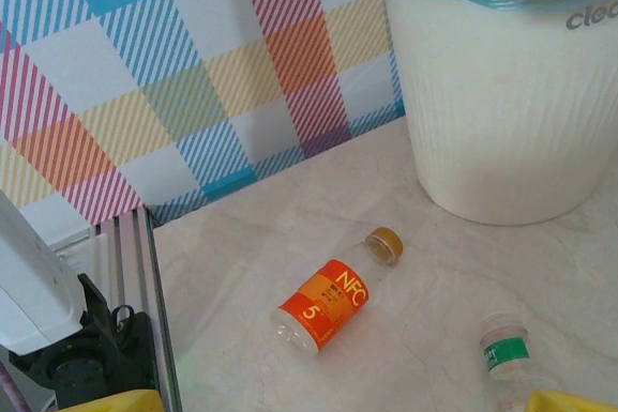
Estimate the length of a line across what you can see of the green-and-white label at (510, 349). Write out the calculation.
True size ≈ 3.2 cm
Edges: (486, 358), (525, 345)
Size in pixels = sqrt((525 - 486)^2 + (358 - 345)^2) = 41 px
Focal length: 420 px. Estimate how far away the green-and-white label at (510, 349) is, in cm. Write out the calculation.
Distance = focal length * true size / size in pixels = 420 * 3.2 / 41 = 32.8 cm
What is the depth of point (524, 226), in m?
0.47
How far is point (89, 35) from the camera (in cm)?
47.9
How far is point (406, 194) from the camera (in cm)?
54.2
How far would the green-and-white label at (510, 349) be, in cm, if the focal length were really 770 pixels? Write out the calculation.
Distance = focal length * true size / size in pixels = 770 * 3.2 / 41 = 60.1 cm
